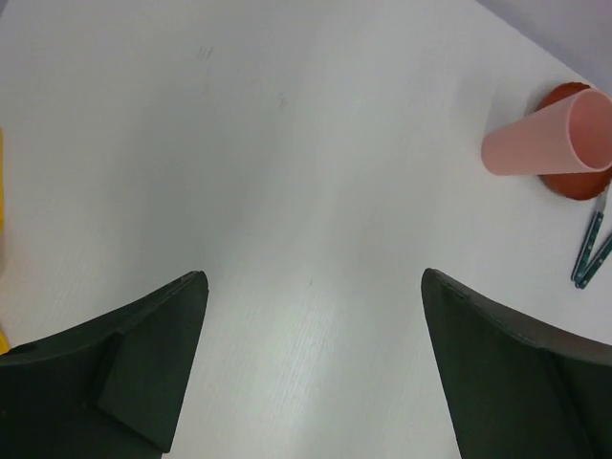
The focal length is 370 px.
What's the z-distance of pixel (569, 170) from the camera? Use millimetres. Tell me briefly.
Looking through the camera, pixel (569, 170) is about 403 millimetres away.
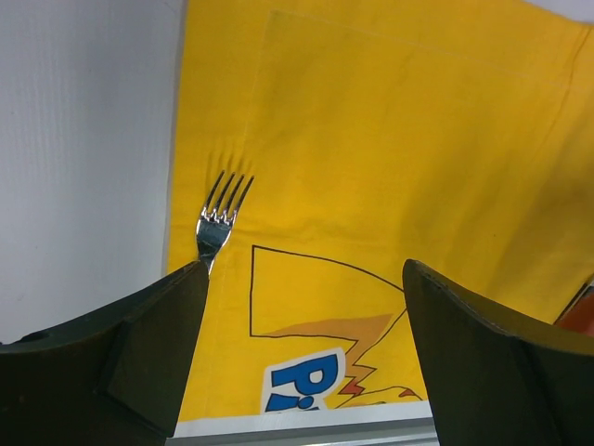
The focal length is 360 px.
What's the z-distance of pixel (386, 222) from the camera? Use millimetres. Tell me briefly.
Looking through the camera, pixel (386, 222) is about 292 millimetres away.
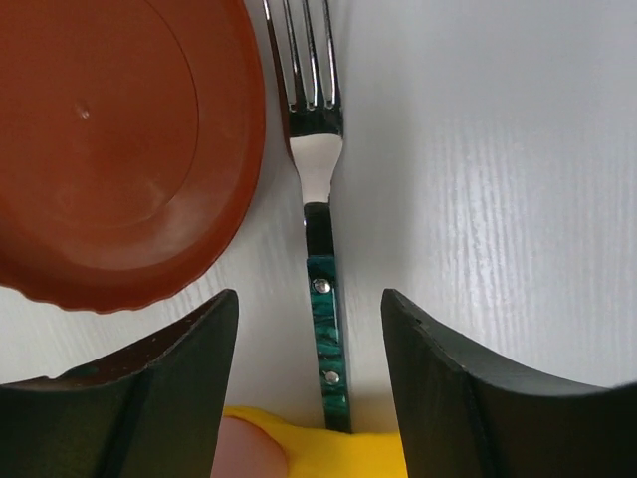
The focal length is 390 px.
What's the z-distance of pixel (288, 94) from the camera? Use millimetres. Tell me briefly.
Looking through the camera, pixel (288, 94) is about 150 millimetres away.
